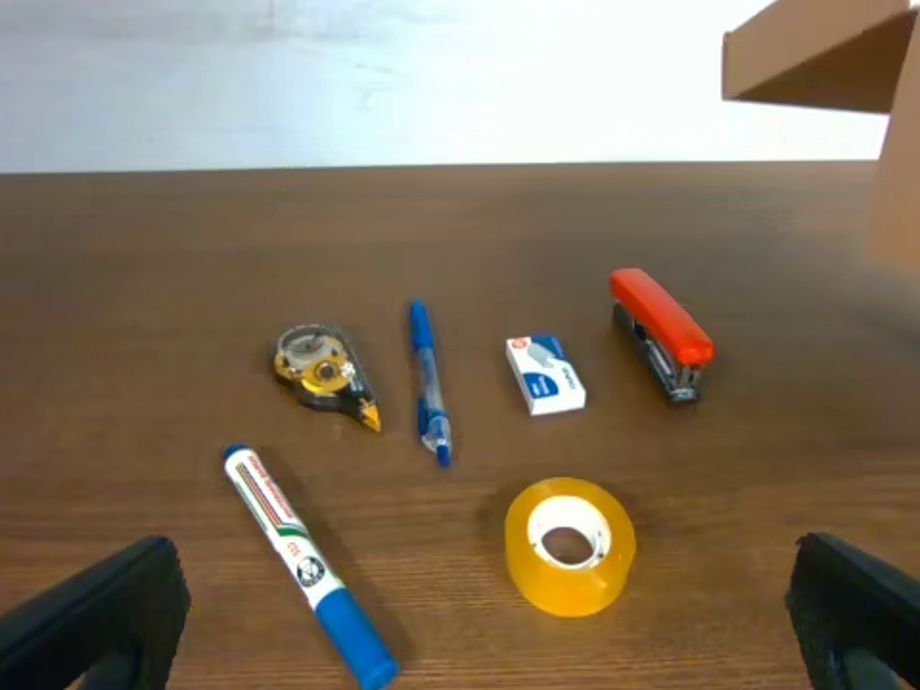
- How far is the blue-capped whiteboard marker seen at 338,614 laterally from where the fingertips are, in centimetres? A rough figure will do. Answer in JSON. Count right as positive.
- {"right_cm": -6}
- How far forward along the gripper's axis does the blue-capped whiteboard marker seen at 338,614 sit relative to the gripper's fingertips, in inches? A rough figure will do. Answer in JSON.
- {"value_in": 4}
